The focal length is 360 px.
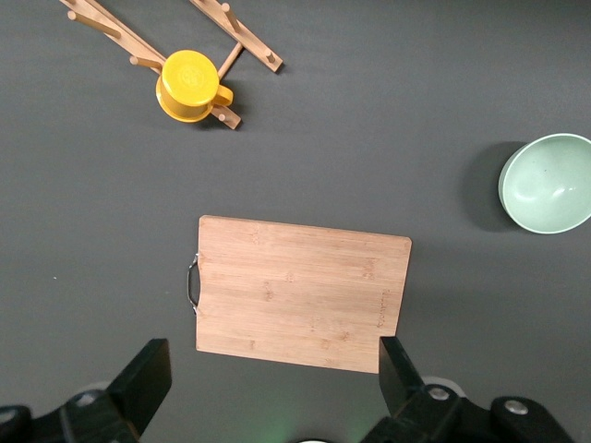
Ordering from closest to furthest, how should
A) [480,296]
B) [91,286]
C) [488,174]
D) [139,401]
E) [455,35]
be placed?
1. [139,401]
2. [455,35]
3. [488,174]
4. [480,296]
5. [91,286]

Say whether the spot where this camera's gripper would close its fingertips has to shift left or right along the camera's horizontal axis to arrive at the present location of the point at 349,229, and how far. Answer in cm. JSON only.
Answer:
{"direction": "right", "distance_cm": 9.0}

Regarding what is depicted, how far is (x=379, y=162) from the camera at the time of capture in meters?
0.536

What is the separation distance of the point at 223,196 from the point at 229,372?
316 millimetres

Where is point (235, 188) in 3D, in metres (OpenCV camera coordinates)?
(-0.099, -0.057, 0.558)

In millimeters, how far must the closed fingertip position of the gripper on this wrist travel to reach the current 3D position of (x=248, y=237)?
407

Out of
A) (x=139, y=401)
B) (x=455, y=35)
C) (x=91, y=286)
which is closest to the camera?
(x=139, y=401)

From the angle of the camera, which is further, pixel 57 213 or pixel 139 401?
pixel 57 213

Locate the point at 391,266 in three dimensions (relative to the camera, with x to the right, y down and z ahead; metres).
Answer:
(0.145, 0.064, 0.559)

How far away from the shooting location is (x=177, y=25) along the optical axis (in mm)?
508

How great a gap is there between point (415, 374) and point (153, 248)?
547 mm

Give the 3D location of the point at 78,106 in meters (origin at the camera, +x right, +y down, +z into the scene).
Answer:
(-0.338, -0.182, 0.545)

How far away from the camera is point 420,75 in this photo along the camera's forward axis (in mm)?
504

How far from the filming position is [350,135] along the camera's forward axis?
0.529 metres

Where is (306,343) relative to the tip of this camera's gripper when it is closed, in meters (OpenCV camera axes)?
(0.023, 0.137, 0.436)

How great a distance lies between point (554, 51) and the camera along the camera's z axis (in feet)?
1.597

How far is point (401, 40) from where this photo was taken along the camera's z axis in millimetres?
496

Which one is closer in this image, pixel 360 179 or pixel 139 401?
pixel 139 401

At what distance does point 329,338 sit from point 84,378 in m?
0.463

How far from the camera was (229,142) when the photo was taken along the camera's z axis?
0.543m

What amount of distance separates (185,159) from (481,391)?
629 mm

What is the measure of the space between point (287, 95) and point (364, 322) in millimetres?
375

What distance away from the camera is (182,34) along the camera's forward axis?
510 mm

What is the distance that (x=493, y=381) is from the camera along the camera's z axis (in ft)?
1.988

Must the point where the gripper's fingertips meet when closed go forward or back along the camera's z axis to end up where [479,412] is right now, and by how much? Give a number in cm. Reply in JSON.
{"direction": "back", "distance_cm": 6.1}

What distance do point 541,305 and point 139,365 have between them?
0.635m
